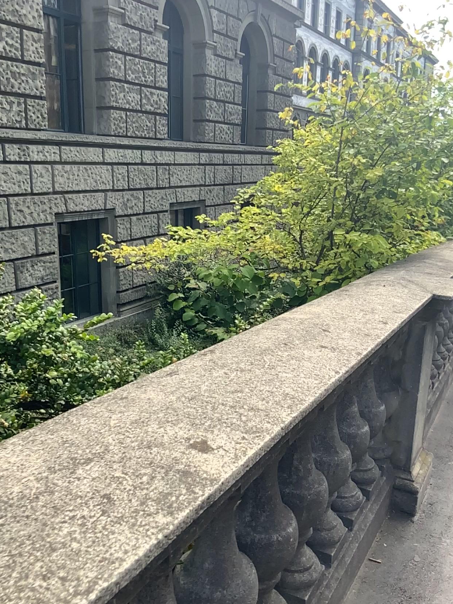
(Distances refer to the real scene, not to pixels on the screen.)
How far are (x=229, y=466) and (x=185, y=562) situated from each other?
1.43 ft

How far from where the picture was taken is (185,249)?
13.2 ft

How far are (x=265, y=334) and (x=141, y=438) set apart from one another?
70cm

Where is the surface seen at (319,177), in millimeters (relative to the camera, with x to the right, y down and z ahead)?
(605, -802, 3798)

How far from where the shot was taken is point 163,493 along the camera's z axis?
2.48 ft

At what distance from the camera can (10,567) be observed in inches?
23.1

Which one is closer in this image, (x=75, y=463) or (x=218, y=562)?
(x=75, y=463)

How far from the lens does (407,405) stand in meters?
2.83

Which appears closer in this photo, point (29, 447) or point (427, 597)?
point (29, 447)

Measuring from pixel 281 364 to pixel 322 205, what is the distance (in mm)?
2665

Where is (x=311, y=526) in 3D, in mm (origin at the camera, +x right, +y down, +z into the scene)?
(266, 700, 1823)

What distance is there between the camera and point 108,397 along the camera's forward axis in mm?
1073

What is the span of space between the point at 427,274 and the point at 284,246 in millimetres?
1338

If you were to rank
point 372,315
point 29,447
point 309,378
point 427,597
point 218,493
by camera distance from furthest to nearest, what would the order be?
point 427,597, point 372,315, point 309,378, point 29,447, point 218,493

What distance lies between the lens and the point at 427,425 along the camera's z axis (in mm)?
3789

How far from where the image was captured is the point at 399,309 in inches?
78.0

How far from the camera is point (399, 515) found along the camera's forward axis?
107 inches

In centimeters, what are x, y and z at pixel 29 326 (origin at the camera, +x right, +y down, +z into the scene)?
(-57, 7, 166)

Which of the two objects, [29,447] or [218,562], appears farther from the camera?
[218,562]

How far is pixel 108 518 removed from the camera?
27.1 inches

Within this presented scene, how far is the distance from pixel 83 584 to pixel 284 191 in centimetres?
362

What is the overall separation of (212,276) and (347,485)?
1.93 m

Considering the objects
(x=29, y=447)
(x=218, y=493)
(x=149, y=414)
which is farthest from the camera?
(x=149, y=414)
